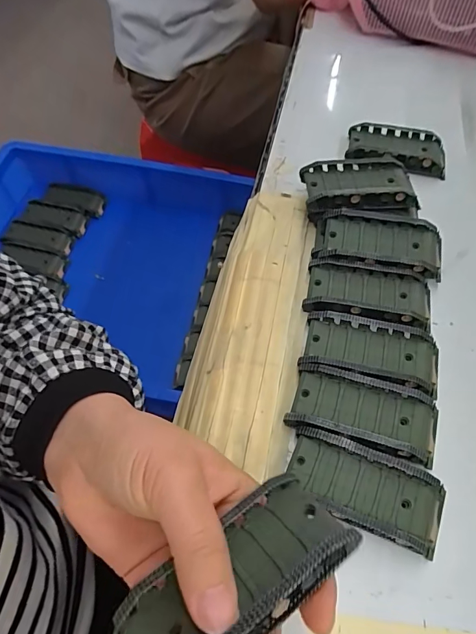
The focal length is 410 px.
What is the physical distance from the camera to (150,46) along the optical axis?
763 mm

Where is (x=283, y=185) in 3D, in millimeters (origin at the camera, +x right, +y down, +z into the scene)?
(44, -121, 396)

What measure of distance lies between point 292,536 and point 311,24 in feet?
2.01

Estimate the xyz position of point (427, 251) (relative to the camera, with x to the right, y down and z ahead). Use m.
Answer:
(0.151, -0.051, 0.319)

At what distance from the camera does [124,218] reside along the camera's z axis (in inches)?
27.20

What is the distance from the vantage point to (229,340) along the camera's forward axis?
11.51 inches

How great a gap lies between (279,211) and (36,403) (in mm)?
252

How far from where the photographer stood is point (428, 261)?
1.023 ft

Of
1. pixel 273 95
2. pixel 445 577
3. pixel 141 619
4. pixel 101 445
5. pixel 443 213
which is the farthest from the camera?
pixel 273 95

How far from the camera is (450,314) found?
0.31m

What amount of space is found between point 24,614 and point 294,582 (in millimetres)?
189

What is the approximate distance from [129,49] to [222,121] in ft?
0.60

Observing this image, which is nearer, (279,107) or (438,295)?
(438,295)

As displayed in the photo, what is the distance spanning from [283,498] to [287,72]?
0.53 m

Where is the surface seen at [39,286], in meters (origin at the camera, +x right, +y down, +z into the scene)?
(-0.149, -0.021, 0.328)

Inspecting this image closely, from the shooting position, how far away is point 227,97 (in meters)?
0.78

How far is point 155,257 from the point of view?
65.5 cm

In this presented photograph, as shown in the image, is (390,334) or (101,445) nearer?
(101,445)

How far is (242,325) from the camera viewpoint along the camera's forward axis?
0.30 m

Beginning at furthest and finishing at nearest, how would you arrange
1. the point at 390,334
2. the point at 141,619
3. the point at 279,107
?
the point at 279,107
the point at 390,334
the point at 141,619

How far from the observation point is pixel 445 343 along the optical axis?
29.8 centimetres

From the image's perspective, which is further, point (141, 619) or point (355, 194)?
point (355, 194)

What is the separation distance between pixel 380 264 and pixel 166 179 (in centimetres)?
44.8
